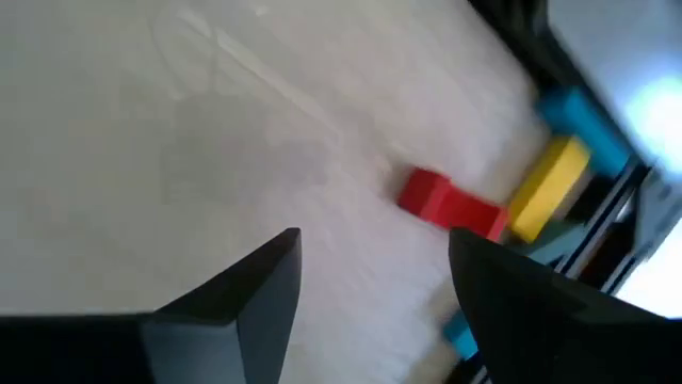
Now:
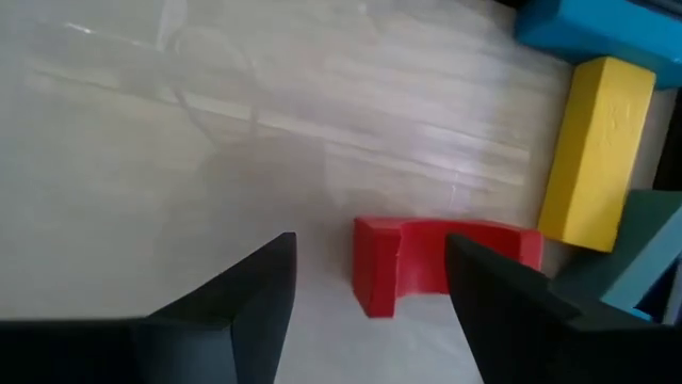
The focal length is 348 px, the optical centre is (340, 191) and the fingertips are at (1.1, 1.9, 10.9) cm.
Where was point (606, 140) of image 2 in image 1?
[554, 181]
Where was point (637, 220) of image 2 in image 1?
[550, 231]
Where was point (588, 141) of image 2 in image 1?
[546, 178]
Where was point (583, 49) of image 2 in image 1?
[564, 127]
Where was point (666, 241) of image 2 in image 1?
[558, 246]
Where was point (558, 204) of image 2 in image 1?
[518, 205]
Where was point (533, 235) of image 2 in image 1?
[507, 211]
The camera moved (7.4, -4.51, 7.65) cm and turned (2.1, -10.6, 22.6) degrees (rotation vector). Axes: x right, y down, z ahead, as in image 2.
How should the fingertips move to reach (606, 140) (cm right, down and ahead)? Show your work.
Same point in image 1: (554, 181)
Lens distortion: small
Corrected for the turn = (554, 181) rotated by (-2.1, 10.6, -22.6) degrees = (630, 86)
Disparity in y = 86 - 140 = -54 px
Pixels from centre = 86 - 191 = -105 px
Depth = (focal length * move down - pixels from centre * move ahead) / disparity = (348 * (-4.51) - (-105) * 7.65) / (-54) = (-1569.48 - (-803.25)) / (-54) = -766.23 / (-54) = 14.2 cm
Right of the camera = (x - centre x) * depth / focal length = (606 - 340) * 14.2 / 348 = 10.9 cm
Down from the camera = (y - centre y) * depth / focal length = (140 - 191) * 14.2 / 348 = -2.1 cm
Offset = (right, down, depth) - fingertips = (10.9, -2.1, 14.2) - (1.1, 1.9, 10.9) = (9.8, -4.0, 3.3) cm
Between the fingers? no
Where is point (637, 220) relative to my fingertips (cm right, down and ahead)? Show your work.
Same point in image 1: (550, 231)
Lens distortion: small
Corrected for the turn = (550, 231) rotated by (-2.1, 10.6, -22.6) degrees = (651, 140)
Disparity in y = 140 - 220 = -80 px
Pixels from centre = 140 - 191 = -51 px
Depth = (focal length * move down - pixels from centre * move ahead) / disparity = (348 * (-4.51) - (-51) * 7.65) / (-80) = (-1569.48 - (-390.15)) / (-80) = -1179.33 / (-80) = 14.7 cm
Right of the camera ~ 12.7 cm
Down from the camera ~ 1.2 cm
Offset = (right, down, depth) - fingertips = (12.7, 1.2, 14.7) - (1.1, 1.9, 10.9) = (11.6, -0.7, 3.8) cm
Between the fingers? no
